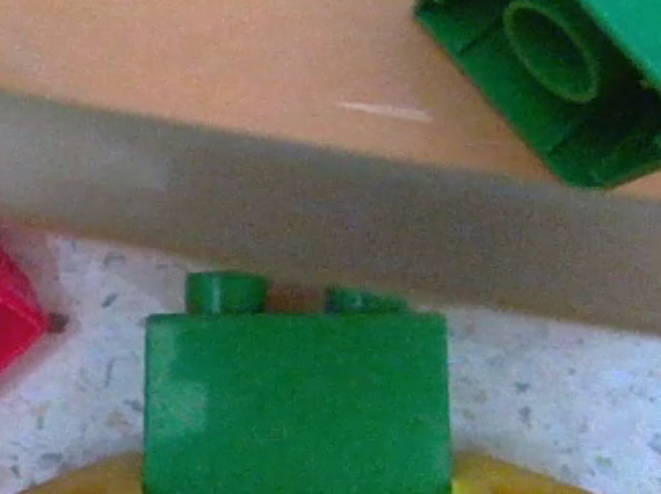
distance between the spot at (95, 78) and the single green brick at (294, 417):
4.8cm
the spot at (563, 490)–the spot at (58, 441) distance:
5.8cm
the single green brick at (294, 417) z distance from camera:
8.5cm
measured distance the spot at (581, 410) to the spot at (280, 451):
3.9cm
